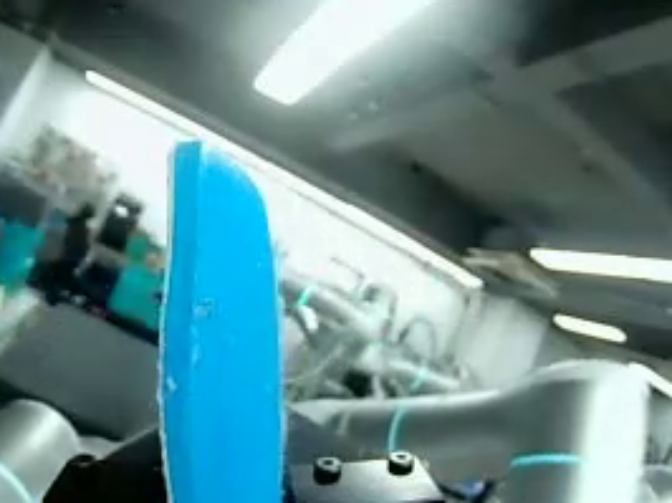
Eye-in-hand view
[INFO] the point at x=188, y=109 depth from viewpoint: 4.06 m
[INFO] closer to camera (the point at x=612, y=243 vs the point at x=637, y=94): The point at x=637, y=94
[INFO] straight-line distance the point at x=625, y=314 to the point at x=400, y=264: 2.51 m
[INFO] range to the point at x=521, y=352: 5.35 m
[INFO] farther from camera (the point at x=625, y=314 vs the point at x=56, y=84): The point at x=625, y=314
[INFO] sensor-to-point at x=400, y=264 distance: 4.93 m
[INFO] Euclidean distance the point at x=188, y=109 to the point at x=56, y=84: 1.15 m
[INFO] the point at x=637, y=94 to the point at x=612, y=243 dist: 1.61 m
